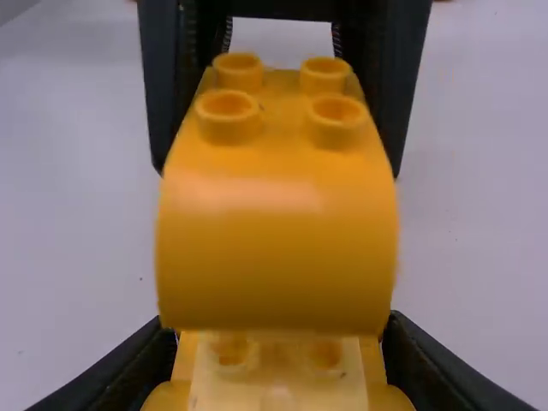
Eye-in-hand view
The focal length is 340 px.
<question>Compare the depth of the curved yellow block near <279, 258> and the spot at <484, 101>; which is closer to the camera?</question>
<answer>The curved yellow block near <279, 258> is closer to the camera.</answer>
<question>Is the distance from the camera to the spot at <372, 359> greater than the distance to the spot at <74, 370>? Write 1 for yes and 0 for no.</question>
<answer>0</answer>
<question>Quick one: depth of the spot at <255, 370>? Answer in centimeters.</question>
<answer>I'd estimate 6.1 centimetres.</answer>
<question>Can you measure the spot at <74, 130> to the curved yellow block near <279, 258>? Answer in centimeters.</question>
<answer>Roughly 19.1 centimetres in a straight line.</answer>
